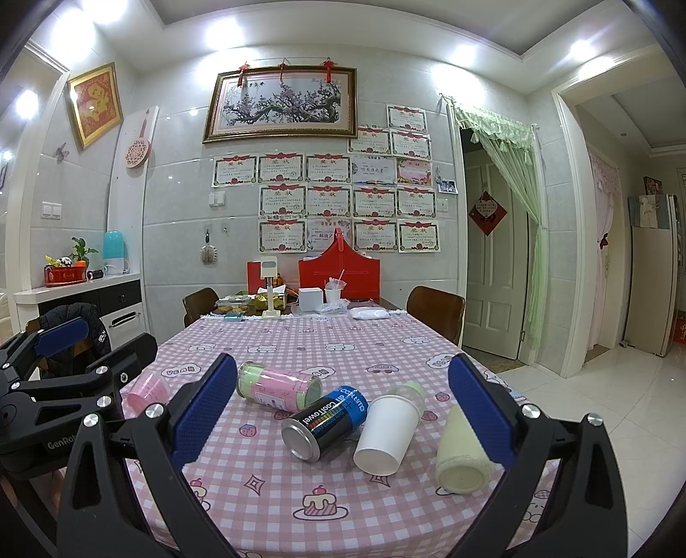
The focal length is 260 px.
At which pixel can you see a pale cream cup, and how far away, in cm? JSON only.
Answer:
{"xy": [461, 455], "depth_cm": 19.5}

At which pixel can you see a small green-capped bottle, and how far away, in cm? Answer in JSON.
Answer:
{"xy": [412, 391], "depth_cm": 33.8}

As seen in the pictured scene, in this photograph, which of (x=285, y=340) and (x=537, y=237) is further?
(x=537, y=237)

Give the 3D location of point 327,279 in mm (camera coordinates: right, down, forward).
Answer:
(-66, -8, 1319)

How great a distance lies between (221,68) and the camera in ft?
4.159

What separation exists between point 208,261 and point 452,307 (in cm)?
132.1

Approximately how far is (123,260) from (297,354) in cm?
146.9

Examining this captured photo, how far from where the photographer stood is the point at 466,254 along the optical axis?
162.9 cm

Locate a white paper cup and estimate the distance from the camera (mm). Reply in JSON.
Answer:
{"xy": [388, 434], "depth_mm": 257}

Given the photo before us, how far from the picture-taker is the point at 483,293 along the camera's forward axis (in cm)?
229.2

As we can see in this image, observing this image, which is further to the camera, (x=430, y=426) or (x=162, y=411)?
(x=430, y=426)

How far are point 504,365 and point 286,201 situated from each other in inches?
87.08

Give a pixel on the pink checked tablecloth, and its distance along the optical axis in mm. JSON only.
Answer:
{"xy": [326, 472], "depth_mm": 254}

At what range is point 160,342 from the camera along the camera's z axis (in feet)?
4.716

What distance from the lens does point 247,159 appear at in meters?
1.395

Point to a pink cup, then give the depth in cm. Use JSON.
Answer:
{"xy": [148, 393], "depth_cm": 30.6}

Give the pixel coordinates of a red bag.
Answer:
(335, 272)

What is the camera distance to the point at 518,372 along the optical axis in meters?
1.798

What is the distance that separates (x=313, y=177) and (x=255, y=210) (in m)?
0.384

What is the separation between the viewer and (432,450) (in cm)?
28.0

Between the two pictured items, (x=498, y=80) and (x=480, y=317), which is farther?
(x=480, y=317)

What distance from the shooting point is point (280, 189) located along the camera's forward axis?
4.732ft

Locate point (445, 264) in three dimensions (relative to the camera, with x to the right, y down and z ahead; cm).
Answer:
(67.2, -10.7, 161.5)
